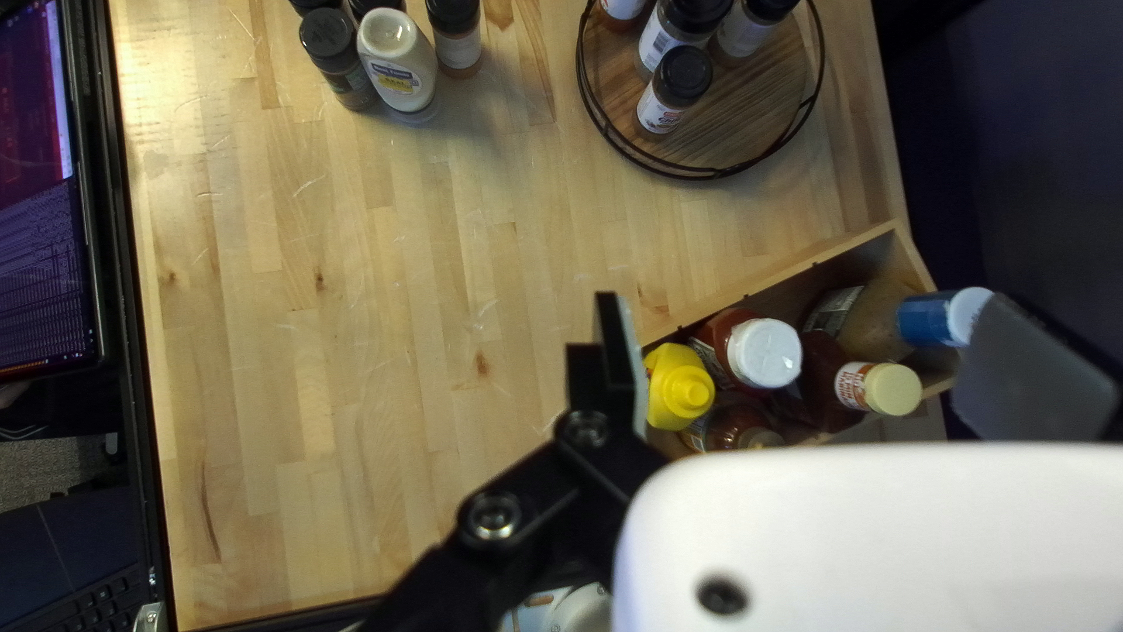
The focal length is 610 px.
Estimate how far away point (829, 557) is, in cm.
7.4
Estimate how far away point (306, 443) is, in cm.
57.7
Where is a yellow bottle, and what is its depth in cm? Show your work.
Position in the image: (680, 391)
Edge pixels: (677, 344), (683, 429)
Size in the image = √((683 - 677)² + (429 - 344)²) = 85 px
Actual size ≈ 6.9 cm
Depth = focal length × actual size / size in the image = 610 × 6.9 / 85 = 49.5 cm
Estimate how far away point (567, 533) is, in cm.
11.2
